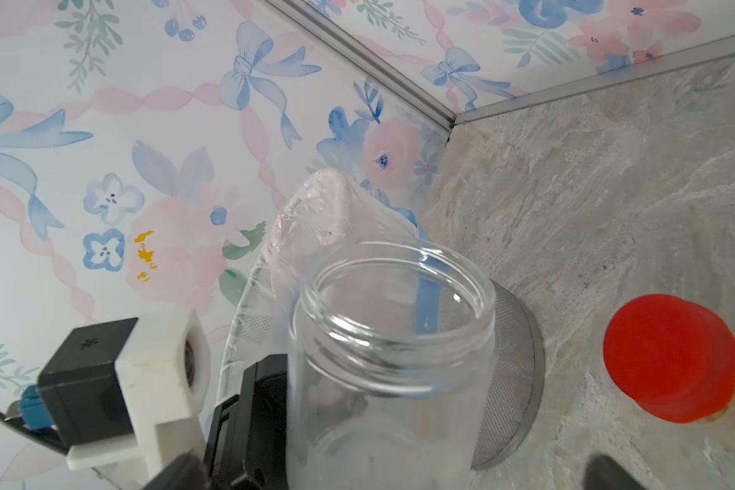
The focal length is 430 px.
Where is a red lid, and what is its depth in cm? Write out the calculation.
Location: (673, 358)
Edge pixels: (652, 414), (690, 302)
Size in pixels = sqrt((690 - 652)**2 + (414 - 302)**2) = 118 px
Physical size ~ 6.8 cm
Depth = focal length * physical size / size in pixels = 430 * 6.8 / 118 = 24.8 cm
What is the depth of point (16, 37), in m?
0.582
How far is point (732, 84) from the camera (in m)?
0.423
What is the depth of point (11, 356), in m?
0.596
